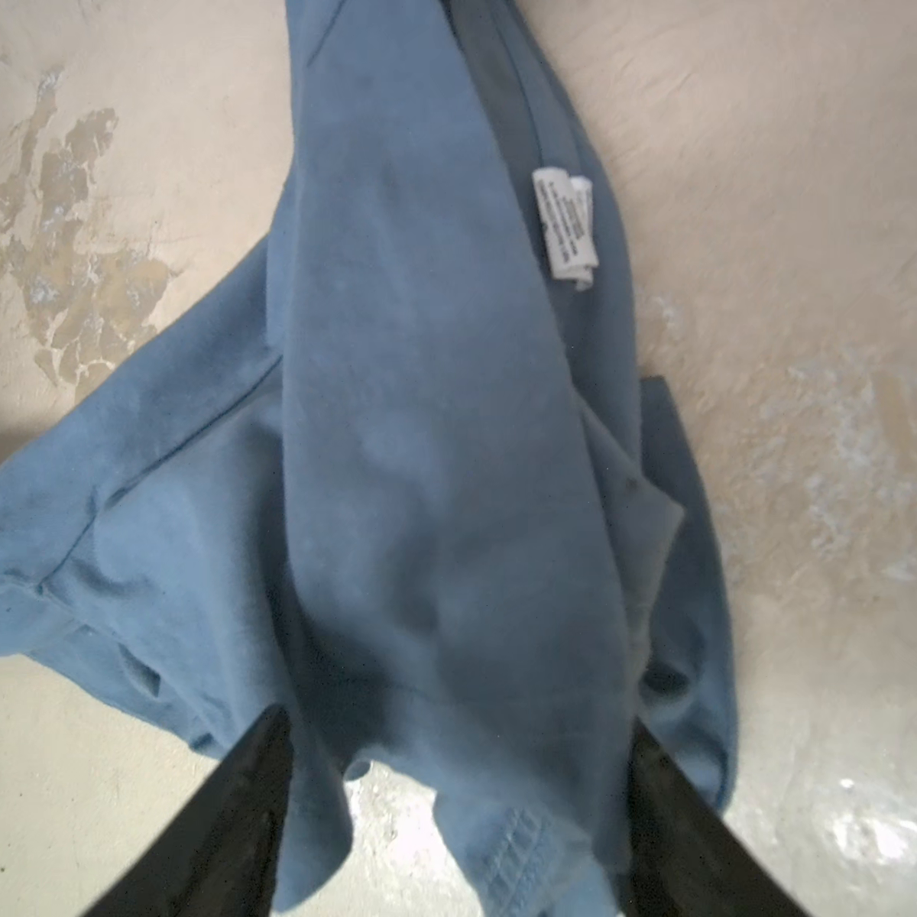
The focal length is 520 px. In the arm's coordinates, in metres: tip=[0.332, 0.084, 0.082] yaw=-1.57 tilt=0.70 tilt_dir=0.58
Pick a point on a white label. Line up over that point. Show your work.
White label: pixel (566, 226)
Where the gripper would land: (535, 653)
Offset right in the image ~ 0.019 m
Offset up in the image ~ 0.108 m
Image right, in the arm's axes = (cos(yaw), sin(yaw)) = (cos(-1.57), sin(-1.57)) = (0.001, -1.000)
Image up, in the arm's axes = (-sin(yaw), cos(yaw)) = (1.000, 0.001)
Move = offset right * image right + offset up * image up = 0.019 * (0.001, -1.000) + 0.108 * (1.000, 0.001) = (0.108, -0.019) m
New position = tip + move = (0.332, 0.084) + (0.108, -0.019) = (0.440, 0.065) m
Length of the move = sqrt(0.108**2 + (-0.019)**2) = 0.110 m
Lined up before moving (within 0.02 m)? 0.110 >= 0.02, so no
